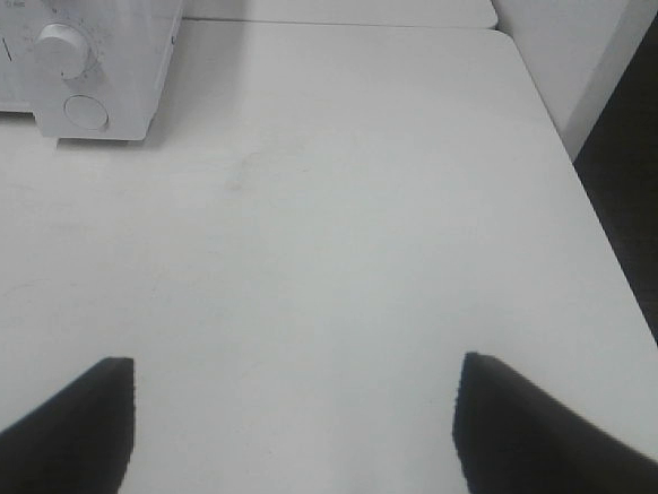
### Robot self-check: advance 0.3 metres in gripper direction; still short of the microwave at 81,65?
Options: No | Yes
Yes

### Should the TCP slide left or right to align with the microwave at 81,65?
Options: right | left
left

